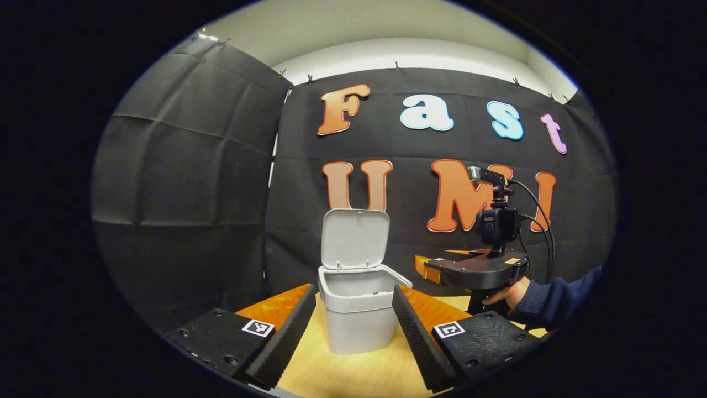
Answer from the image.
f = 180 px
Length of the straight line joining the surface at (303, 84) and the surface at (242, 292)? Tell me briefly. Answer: That's roughly 1664mm.
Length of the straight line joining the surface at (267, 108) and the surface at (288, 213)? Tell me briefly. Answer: My estimate is 799mm.
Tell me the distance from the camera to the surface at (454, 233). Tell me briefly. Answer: About 649mm from the camera.
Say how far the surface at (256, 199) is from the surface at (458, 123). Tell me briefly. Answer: ~1160mm
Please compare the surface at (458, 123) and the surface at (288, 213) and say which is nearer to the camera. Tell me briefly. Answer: The surface at (458, 123) is nearer the lens.
